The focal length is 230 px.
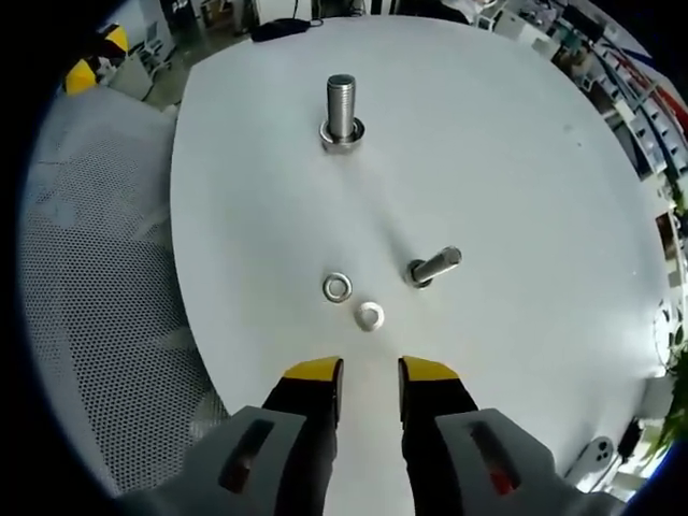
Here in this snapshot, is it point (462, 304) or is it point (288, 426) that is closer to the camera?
point (288, 426)

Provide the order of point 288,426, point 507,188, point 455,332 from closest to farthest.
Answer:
point 288,426 < point 455,332 < point 507,188

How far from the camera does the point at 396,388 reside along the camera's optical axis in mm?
138

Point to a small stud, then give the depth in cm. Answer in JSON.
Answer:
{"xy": [434, 266], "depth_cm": 10.9}

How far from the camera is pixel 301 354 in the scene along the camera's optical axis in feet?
0.461

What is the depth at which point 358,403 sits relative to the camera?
5.28 inches

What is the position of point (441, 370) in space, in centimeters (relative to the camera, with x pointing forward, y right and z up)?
(8.8, 3.6, -5.0)

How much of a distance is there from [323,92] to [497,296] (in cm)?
26.3

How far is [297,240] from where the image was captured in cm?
15.9

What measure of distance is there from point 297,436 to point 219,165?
0.219m

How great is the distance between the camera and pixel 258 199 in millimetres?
165

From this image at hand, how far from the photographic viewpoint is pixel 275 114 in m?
0.189

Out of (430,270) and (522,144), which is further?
(522,144)

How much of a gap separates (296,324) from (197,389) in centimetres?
11.1

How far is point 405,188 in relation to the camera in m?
0.174

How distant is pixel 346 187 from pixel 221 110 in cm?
19.9

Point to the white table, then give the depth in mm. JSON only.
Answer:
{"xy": [516, 128], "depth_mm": 211}

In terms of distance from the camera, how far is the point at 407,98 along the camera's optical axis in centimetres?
20.4

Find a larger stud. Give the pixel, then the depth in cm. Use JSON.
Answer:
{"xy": [343, 108], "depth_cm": 13.3}

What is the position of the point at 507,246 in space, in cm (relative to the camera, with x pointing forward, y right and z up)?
(16.8, 12.9, 1.0)
